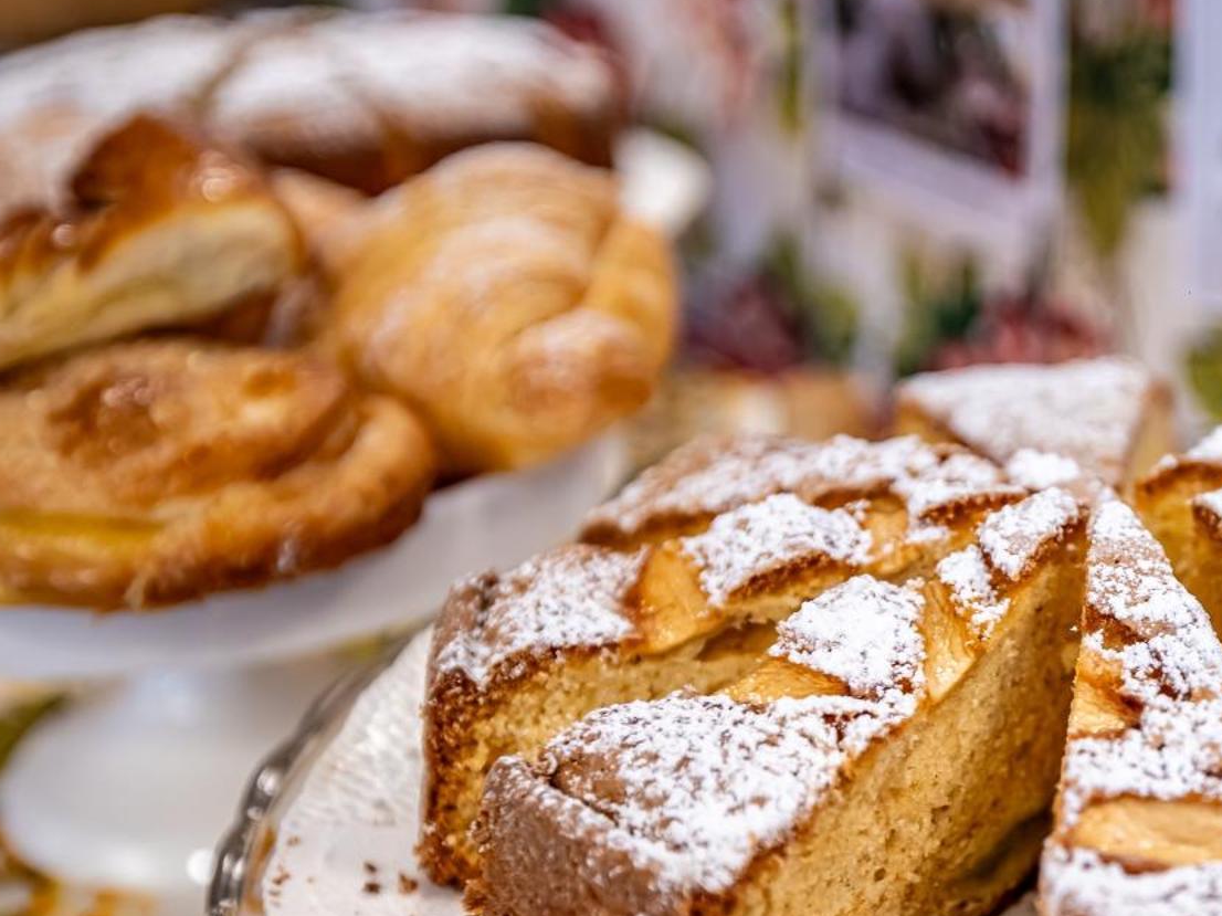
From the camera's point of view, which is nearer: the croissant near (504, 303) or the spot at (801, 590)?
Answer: the spot at (801, 590)
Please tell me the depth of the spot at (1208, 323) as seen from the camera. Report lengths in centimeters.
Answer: around 70.0 cm
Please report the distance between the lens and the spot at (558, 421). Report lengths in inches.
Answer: around 24.1 in
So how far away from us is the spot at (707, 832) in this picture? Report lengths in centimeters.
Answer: around 47.2 cm
